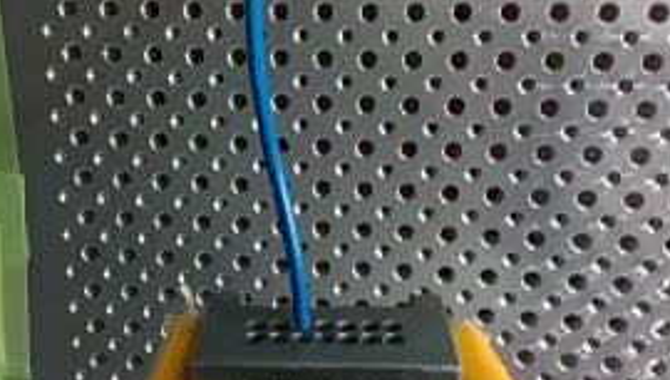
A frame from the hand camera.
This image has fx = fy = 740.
Q1. What's the camera depth reading for the point at 194,227 (centimeters)? Tell me briefly.
A1. 36.9 cm from the camera.

Q2. What's the depth to the point at 500,264 (centimeters)? Tell me briefly.
A2. Depth: 35.4 cm.

Q3. The perforated desk at 591,165 — depth (centimeters)? Tell me briefly.
A3. 33.8 cm, roughly.

Q4. The point at 256,299 — depth (centimeters)? Tell me briefly.
A4. Approximately 37.3 cm.

Q5. From where this photo was taken, how far away is the point at 227,93 (centimeters)? Tell me briefly.
A5. Close to 35.1 cm.

